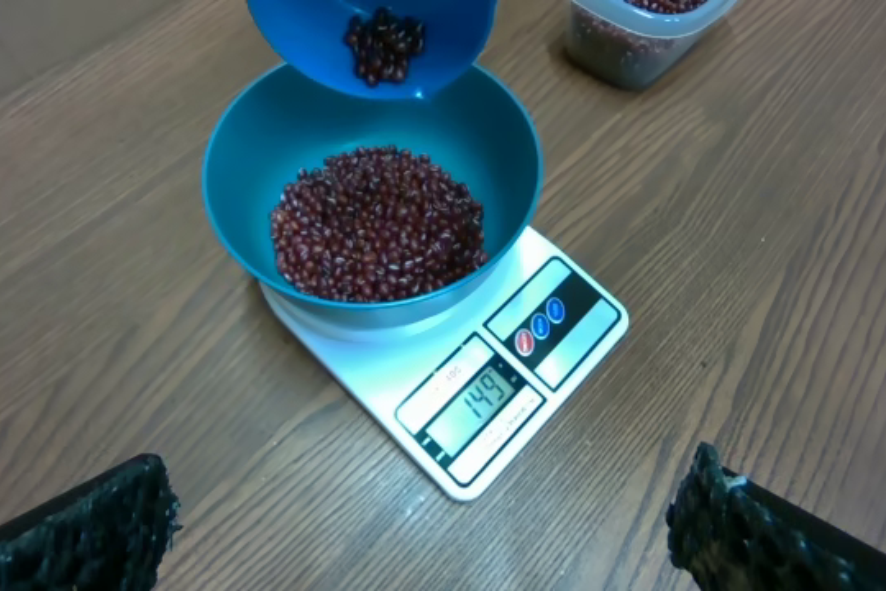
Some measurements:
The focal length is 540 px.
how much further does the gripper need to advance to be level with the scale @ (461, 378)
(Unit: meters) Close to 0.177 m.
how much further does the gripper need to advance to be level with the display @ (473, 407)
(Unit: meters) Close to 0.166 m.
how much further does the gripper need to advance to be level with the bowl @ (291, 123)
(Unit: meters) Close to 0.254 m.
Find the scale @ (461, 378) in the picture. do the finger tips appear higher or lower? The finger tips are lower in the picture.
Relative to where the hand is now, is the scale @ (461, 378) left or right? Right, as far as I can tell.
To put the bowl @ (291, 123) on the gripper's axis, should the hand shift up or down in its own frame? In the end effector's frame, the vertical direction toward the bowl @ (291, 123) is up.
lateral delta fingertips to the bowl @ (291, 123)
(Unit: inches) Close to 3.3 in to the left.
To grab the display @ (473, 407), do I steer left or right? Right!
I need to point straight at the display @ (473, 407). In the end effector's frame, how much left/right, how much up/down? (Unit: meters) It's 0.022 m to the right and 0.111 m down in the gripper's frame.
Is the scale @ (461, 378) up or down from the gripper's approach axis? To aim directly at the scale @ (461, 378), the end effector must shift, in its own frame, down.
